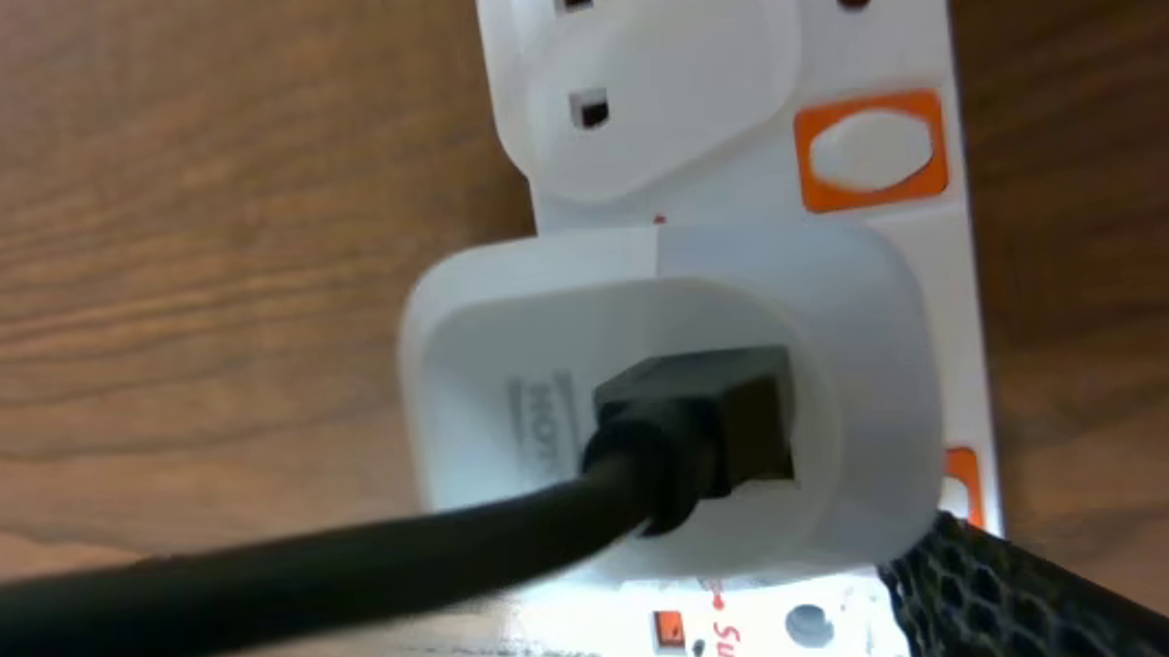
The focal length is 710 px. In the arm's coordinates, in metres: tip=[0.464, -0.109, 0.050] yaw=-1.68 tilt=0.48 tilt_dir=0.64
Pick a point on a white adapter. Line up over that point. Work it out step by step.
White adapter: at (537, 312)
Going straight down, the gripper lands at: (607, 483)
Gap right in the picture ~ 0.004 m
Gap up in the picture ~ 0.038 m
Picture right, in the arm's axes = (cos(yaw), sin(yaw)) = (cos(-1.68), sin(-1.68)) = (-0.109, -0.994)
Picture up, in the arm's axes = (-sin(yaw), cos(yaw)) = (0.994, -0.109)
Move = gap right * picture right + gap up * picture up = 0.004 * (-0.109, -0.994) + 0.038 * (0.994, -0.109) = (0.037, -0.008) m
Goal = tip + move = (0.464, -0.109) + (0.037, -0.008) = (0.501, -0.117) m
Length of the move = sqrt(0.037**2 + (-0.008)**2) = 0.038 m
Lined up before the move (within 0.02 m)? 0.038 >= 0.02, so no
